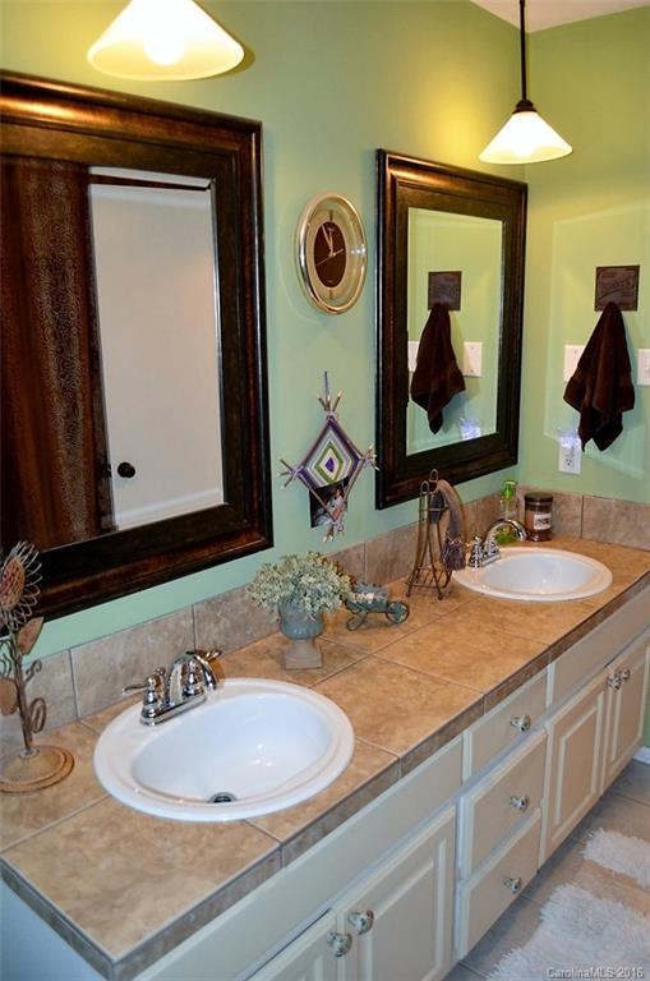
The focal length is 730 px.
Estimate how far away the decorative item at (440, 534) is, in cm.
204.2
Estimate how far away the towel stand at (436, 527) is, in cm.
204.2
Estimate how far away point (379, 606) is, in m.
1.796
